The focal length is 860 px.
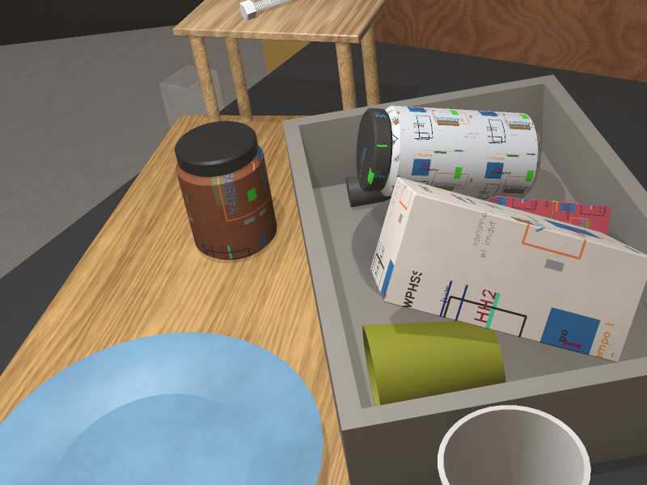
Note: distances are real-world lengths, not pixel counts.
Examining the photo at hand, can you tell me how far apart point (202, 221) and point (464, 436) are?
0.35 meters

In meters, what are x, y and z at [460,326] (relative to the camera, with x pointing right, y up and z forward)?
(0.091, -0.055, 0.570)

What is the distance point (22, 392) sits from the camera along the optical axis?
2.183 ft

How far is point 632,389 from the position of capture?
513 mm

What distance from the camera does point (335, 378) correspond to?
1.754ft

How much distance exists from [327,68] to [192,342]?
0.50 metres

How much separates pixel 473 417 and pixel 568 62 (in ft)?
2.33

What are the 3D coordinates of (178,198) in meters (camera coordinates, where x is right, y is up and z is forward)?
(-0.145, 0.044, 0.858)

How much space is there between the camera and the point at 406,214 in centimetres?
54.6

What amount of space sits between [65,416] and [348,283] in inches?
9.68

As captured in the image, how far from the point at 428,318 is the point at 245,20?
353 millimetres

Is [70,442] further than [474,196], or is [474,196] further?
[474,196]

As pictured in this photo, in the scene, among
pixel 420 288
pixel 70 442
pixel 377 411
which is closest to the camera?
pixel 377 411

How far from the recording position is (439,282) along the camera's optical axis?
54.4 centimetres

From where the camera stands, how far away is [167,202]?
0.85m

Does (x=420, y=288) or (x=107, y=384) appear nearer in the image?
(x=420, y=288)

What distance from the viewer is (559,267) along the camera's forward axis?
21.44 inches

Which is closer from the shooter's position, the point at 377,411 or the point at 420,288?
the point at 377,411

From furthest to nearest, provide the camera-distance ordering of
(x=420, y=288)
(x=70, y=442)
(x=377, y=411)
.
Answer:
1. (x=70, y=442)
2. (x=420, y=288)
3. (x=377, y=411)

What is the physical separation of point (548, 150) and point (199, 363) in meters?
0.40

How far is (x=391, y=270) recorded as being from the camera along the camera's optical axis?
0.55m

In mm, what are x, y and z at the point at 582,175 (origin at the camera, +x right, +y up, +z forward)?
(224, 58, 742)

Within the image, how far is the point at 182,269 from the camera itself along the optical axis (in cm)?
76.5
